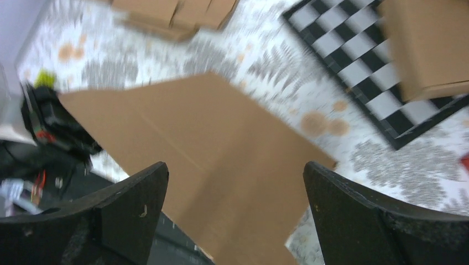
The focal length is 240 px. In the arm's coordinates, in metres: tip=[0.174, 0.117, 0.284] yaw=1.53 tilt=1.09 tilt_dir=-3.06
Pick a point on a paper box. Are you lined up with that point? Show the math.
Paper box: at (425, 25)
Where the gripper would land, going straight down: (273, 177)
Gap right in the image ≈ 0.232 m
Gap up in the image ≈ 0.215 m
Image right, in the arm's axes = (cos(yaw), sin(yaw)) = (cos(1.53), sin(1.53)) = (0.041, 0.999)
Image up, in the arm's axes = (-sin(yaw), cos(yaw)) = (-0.999, 0.041)
Move = gap right × image right + gap up × image up = 0.232 × (0.041, 0.999) + 0.215 × (-0.999, 0.041) = (-0.205, 0.241) m
Goal = tip + move = (0.174, 0.117) + (-0.205, 0.241) = (-0.031, 0.358) m
Distance to move = √((-0.205)² + 0.241²) = 0.316 m
Lined up (within 0.02 m)? 0.316 ≥ 0.02, so no
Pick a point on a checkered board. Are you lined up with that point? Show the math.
Checkered board: at (334, 24)
Where the gripper would land, going straight down: (273, 177)
Gap right in the image ≈ 0.121 m
Gap up in the image ≈ 0.269 m
Image right, in the arm's axes = (cos(yaw), sin(yaw)) = (cos(1.53), sin(1.53)) = (0.041, 0.999)
Image up, in the arm's axes = (-sin(yaw), cos(yaw)) = (-0.999, 0.041)
Move = gap right × image right + gap up × image up = 0.121 × (0.041, 0.999) + 0.269 × (-0.999, 0.041) = (-0.264, 0.132) m
Goal = tip + move = (0.174, 0.117) + (-0.264, 0.132) = (-0.090, 0.249) m
Distance to move = √((-0.264)² + 0.132²) = 0.295 m
Lined up (within 0.02 m)? 0.295 ≥ 0.02, so no
